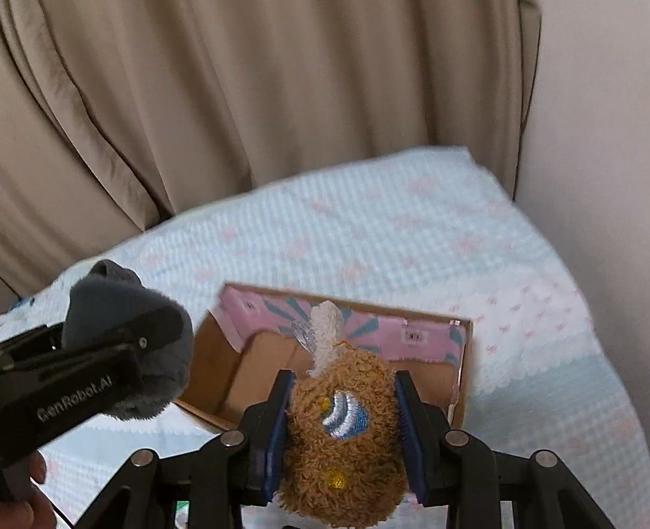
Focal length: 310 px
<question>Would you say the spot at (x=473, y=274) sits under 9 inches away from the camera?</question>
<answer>No</answer>
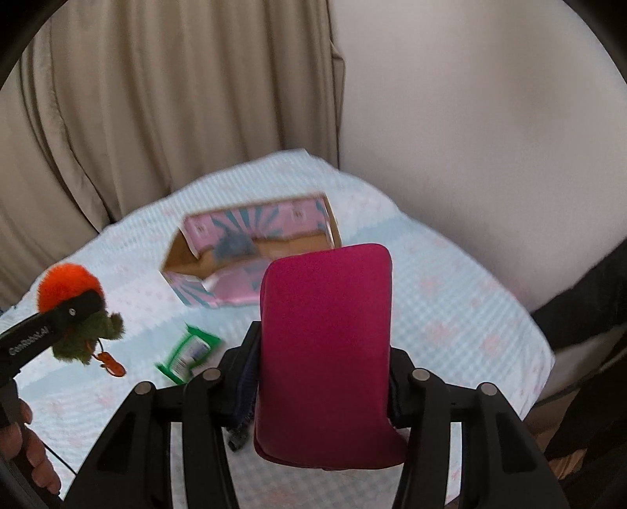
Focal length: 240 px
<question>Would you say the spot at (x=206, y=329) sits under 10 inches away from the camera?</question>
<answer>No</answer>
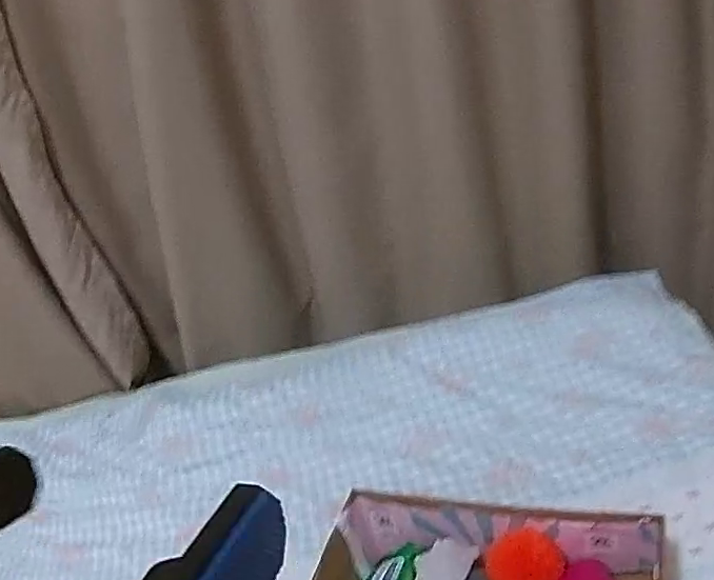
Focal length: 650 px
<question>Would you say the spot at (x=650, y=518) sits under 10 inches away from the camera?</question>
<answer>No</answer>
